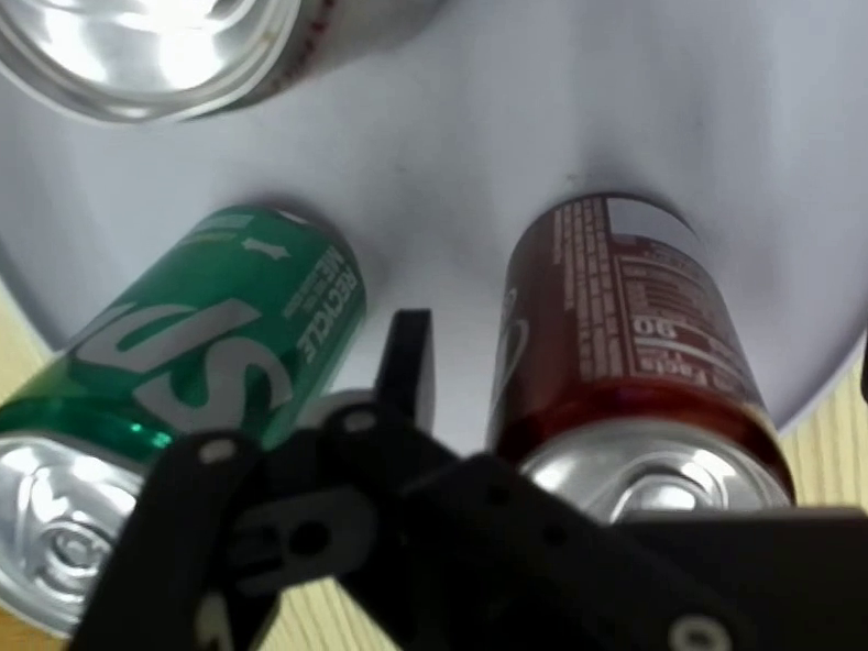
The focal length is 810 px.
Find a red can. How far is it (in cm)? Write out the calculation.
Location: (628, 331)
Edges: (497, 367), (740, 347)
Span in pixels = √((740 - 497)² + (367 - 347)²) = 244 px
True span ≈ 4.9 cm
Distance = focal length · true span / span in pixels = 810 · 4.9 / 244 = 16.3 cm
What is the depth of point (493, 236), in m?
0.229
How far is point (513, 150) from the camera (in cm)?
21.9
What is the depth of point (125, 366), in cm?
15.8
